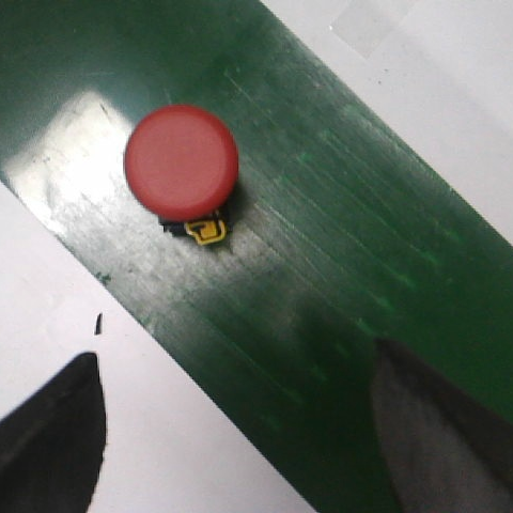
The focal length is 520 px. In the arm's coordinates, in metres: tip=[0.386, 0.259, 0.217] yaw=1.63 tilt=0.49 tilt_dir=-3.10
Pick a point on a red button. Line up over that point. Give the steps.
Red button: at (183, 154)
Spot straight below the gripper: (242, 349)
Offset right in the image ≈ -0.017 m
Offset up in the image ≈ 0.065 m
Image right, in the arm's axes = (cos(yaw), sin(yaw)) = (cos(1.63), sin(1.63)) = (-0.059, 0.998)
Image up, in the arm's axes = (-sin(yaw), cos(yaw)) = (-0.998, -0.059)
Move = offset right * image right + offset up * image up = -0.017 * (-0.059, 0.998) + 0.065 * (-0.998, -0.059) = (-0.064, -0.021) m
Goal = tip + move = (0.386, 0.259) + (-0.064, -0.021) = (0.322, 0.238) m
Distance to move = sqrt((-0.064)^2 + (-0.021)^2) = 0.067 m
Lined up before the move (within 0.02 m)? 0.067 >= 0.02, so no
